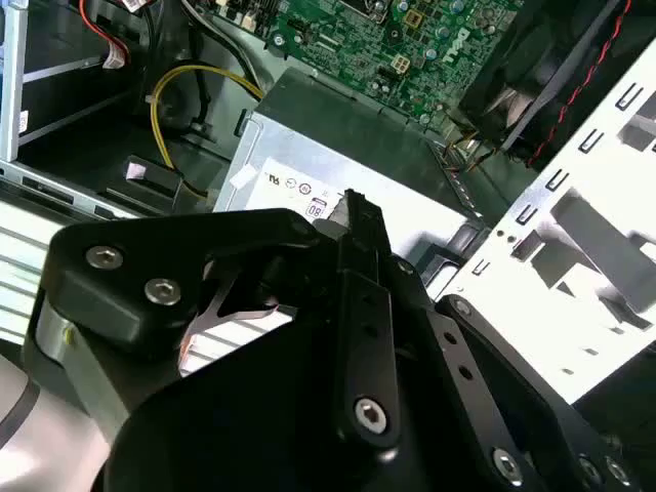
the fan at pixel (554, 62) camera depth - 19.6 cm
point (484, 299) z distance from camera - 45.1 cm
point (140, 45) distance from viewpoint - 32.2 cm
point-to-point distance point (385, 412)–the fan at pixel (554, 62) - 20.1 cm
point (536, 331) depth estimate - 47.4 cm
